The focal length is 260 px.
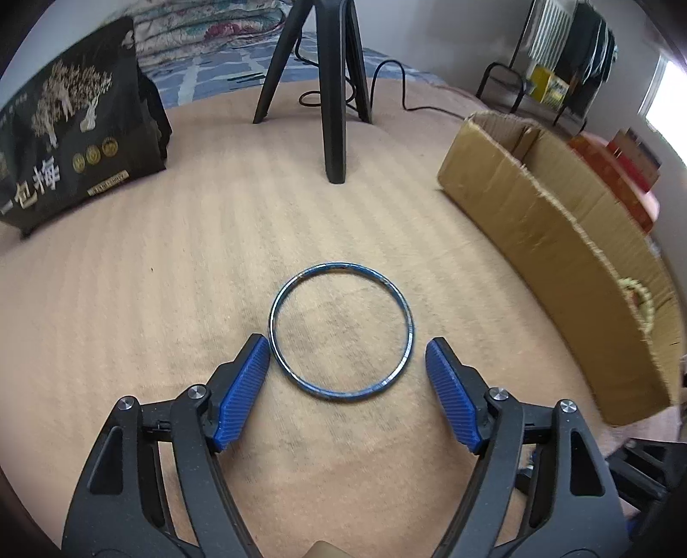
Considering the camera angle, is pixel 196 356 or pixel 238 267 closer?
pixel 196 356

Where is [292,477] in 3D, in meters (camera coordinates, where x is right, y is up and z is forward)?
(-0.021, -0.086, 0.083)

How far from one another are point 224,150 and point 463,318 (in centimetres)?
22.5

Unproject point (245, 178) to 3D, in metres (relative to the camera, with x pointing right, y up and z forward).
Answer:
(-0.073, 0.069, 0.178)

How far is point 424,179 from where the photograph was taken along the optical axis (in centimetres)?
20.2

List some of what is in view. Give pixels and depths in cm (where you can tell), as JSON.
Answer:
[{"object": "blue bangle", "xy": [341, 331]}, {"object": "tripod", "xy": [330, 86], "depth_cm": 15.4}, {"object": "dark bag", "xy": [77, 142]}]

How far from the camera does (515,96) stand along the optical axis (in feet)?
5.041

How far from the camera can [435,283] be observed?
14.5 centimetres

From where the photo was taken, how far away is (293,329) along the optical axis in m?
0.121

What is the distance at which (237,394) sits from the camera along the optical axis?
0.252 ft

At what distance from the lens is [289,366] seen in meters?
0.111

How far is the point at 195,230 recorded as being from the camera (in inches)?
5.76

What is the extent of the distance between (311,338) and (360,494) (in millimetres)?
77

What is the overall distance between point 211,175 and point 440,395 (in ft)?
0.676

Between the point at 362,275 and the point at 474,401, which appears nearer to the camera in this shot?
the point at 474,401

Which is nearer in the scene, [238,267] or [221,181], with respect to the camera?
[238,267]

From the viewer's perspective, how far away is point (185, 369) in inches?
4.01

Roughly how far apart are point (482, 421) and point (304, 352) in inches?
3.18
